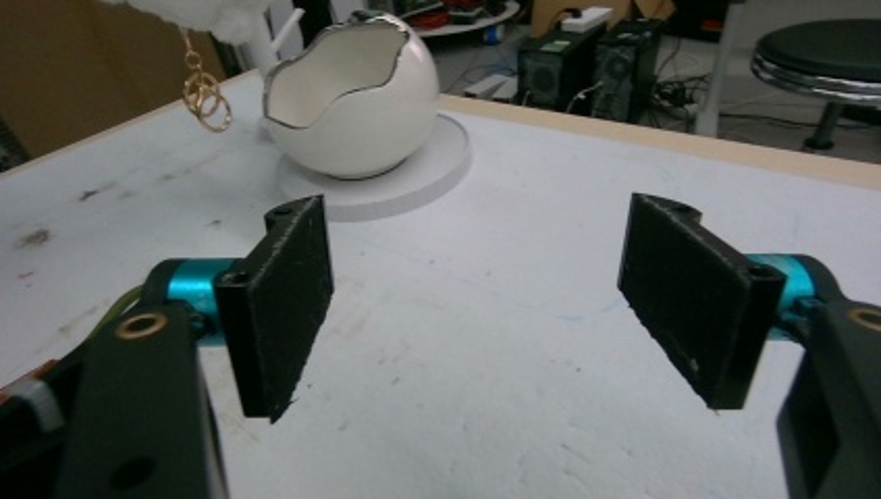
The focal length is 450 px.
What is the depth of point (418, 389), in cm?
21.9
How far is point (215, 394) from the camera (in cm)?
23.1
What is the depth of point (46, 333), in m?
0.281
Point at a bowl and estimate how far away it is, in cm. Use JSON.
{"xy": [348, 102], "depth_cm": 28.8}
